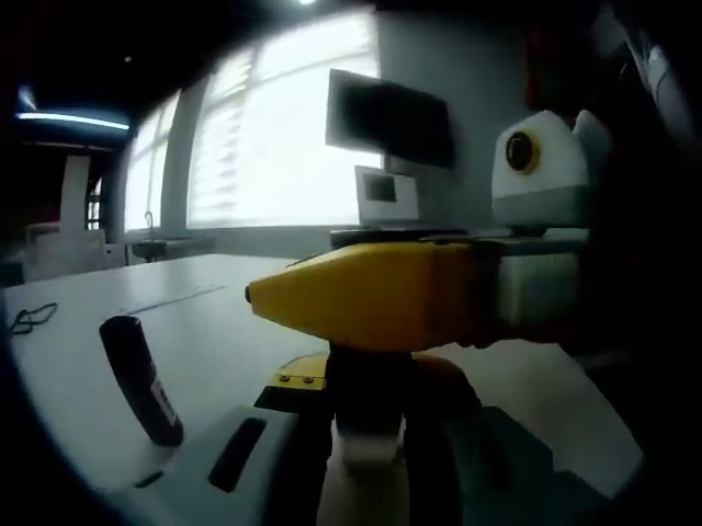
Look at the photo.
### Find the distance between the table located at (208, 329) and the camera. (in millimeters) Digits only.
265

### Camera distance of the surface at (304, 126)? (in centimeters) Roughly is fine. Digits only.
128

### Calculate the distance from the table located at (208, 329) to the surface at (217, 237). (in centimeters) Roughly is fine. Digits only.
159

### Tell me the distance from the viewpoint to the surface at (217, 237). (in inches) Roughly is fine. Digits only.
62

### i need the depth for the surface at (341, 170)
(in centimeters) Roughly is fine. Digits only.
124

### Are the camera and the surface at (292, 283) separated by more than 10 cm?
No

